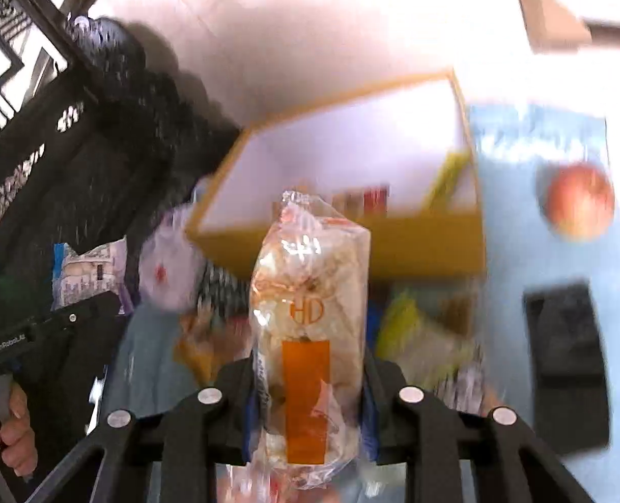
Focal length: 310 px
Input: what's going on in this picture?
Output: a gripper is holding a clear plastic package with an orange label above a cluttered blue surface, with an open box and other items around it.
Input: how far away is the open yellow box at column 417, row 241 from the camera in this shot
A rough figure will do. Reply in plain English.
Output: Relative to the camera, the open yellow box at column 417, row 241 sits at a depth of 24 cm.
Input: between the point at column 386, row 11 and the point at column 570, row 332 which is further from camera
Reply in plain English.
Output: For the point at column 386, row 11 versus the point at column 570, row 332, the deeper object is the point at column 386, row 11.
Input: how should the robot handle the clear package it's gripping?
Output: hold it gently around the middle so the wrapper and contents don't get crushed.
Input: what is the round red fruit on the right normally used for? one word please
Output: eating
